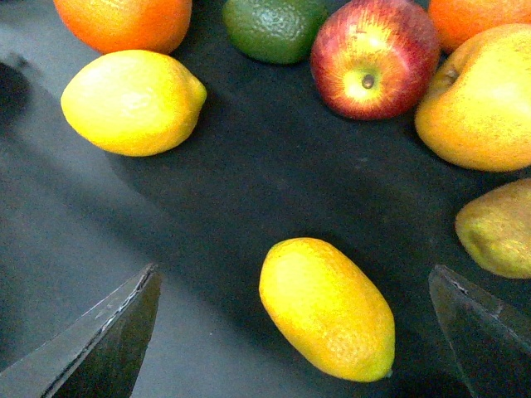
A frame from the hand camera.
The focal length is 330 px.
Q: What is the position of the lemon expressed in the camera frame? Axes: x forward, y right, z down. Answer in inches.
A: (6.1, 1.2, 1.9)
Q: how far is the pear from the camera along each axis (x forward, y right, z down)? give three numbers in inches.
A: (7.1, 5.1, 0.6)
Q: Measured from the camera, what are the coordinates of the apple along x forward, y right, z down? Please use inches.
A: (7.6, 2.5, -3.4)
